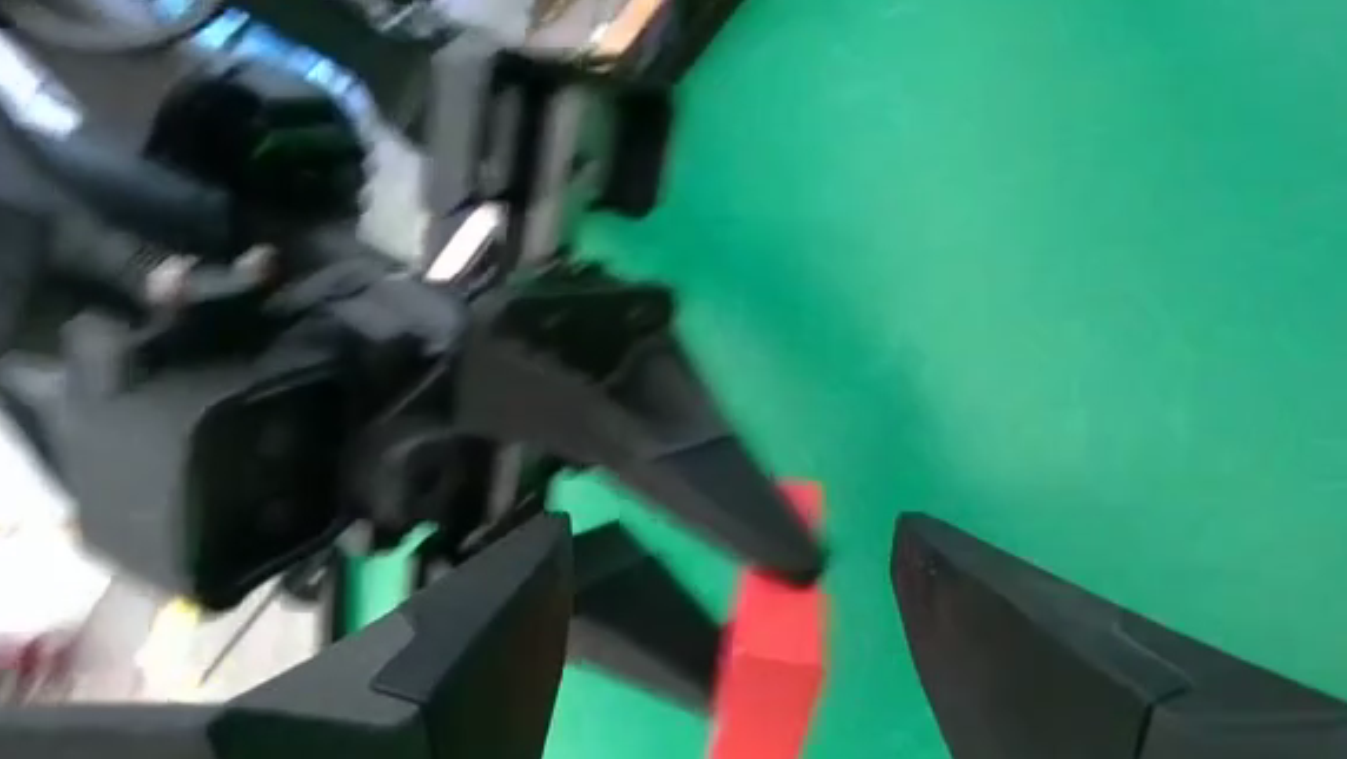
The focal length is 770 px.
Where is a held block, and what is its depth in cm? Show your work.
Pixel: (773, 675)
Edge pixels: (722, 676), (820, 691)
Apparent size = √((820 − 722)² + (691 − 676)²) = 99 px
Actual size ≈ 1.8 cm
Distance from the camera = focal length × actual size ÷ apparent size = 770 × 1.8 ÷ 99 = 14.0 cm
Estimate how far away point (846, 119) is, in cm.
39.1
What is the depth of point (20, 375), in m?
0.170
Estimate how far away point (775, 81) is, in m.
0.450
